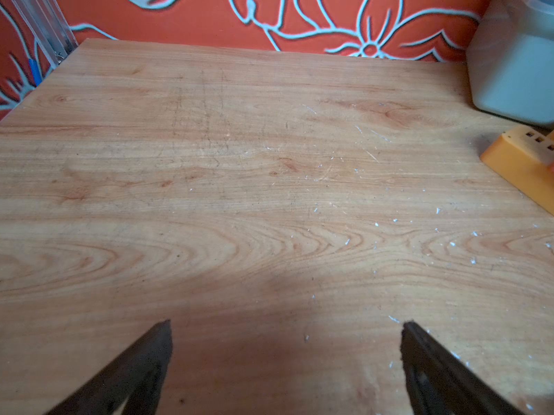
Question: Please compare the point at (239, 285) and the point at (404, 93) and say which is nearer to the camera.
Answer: The point at (239, 285)

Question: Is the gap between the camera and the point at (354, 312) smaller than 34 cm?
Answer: Yes

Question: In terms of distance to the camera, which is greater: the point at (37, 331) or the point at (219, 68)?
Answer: The point at (219, 68)

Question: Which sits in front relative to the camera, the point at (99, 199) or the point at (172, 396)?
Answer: The point at (172, 396)

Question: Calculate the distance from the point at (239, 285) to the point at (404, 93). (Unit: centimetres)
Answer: ~33.3 cm

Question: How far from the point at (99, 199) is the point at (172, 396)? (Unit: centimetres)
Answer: ~14.9 cm

